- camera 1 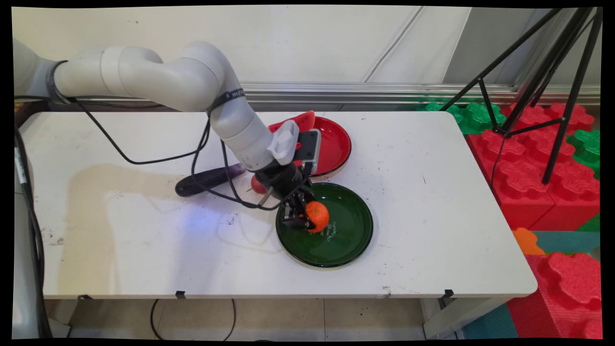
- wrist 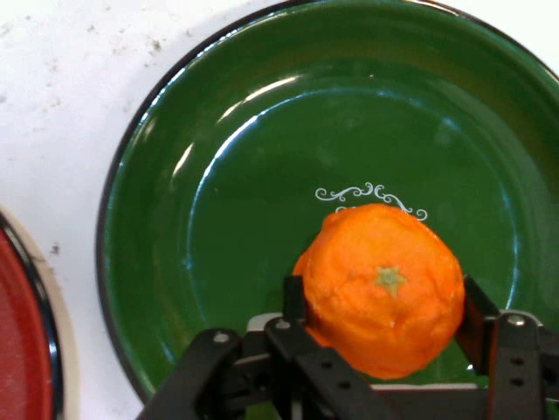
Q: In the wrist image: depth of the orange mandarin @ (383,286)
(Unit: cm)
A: 16.4 centimeters
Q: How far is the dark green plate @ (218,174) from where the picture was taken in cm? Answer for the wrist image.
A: 26.1 centimeters
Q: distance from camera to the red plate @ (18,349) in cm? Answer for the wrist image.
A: 23.9 centimeters
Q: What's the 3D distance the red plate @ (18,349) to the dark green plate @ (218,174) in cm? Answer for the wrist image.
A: 12.0 centimeters
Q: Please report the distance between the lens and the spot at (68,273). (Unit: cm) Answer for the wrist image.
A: 25.6 centimeters
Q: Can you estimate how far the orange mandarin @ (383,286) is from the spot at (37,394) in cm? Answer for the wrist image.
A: 15.4 centimeters
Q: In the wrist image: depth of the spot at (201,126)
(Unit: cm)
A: 26.0 centimeters
